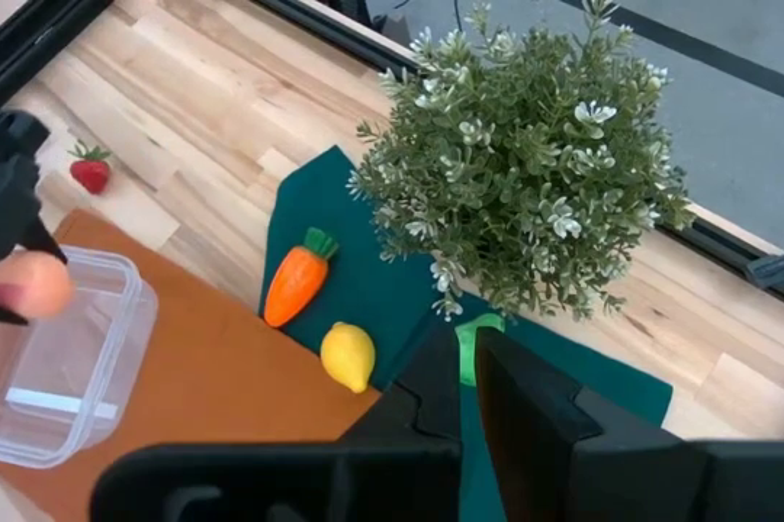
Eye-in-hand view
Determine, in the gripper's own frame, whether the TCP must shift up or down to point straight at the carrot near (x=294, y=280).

In the end effector's frame, the vertical direction toward the carrot near (x=294, y=280) is down.

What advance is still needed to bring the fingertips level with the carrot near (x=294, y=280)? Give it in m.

0.273 metres.

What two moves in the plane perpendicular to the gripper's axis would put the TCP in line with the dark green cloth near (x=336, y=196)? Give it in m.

You'd move 0.083 metres to the left and 0.040 metres down.

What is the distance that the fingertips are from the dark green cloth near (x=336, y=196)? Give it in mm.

Distance is 359 millimetres.

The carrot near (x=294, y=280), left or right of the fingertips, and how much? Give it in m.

That's 0.110 metres to the left.

